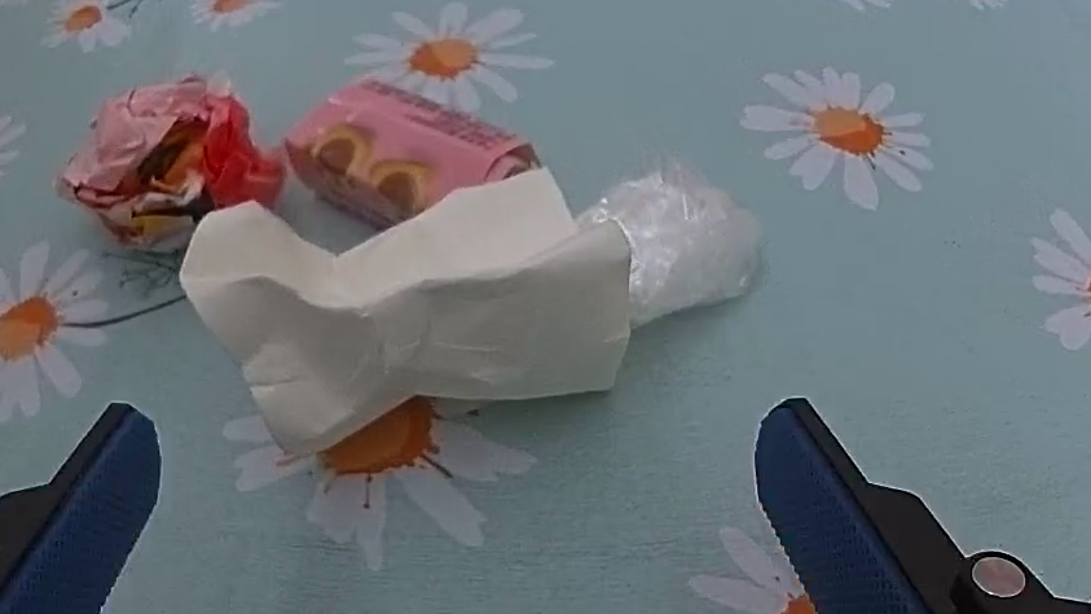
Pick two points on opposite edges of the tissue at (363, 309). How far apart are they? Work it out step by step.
True size ≈ 7.4 cm
Edge pixels: (219, 341), (629, 252)
Apparent size = √((629 - 219)² + (341 - 252)²) = 420 px
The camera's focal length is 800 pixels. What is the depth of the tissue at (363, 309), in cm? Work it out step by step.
Distance from the camera = focal length · true size / apparent size = 800 · 7.4 / 420 = 14.1 cm
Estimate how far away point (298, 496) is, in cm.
15.7
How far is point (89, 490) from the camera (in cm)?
9.0
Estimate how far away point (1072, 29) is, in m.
0.245
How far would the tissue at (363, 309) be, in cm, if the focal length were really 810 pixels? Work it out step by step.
Distance from the camera = focal length · true size / apparent size = 810 · 7.4 / 420 = 14.3 cm
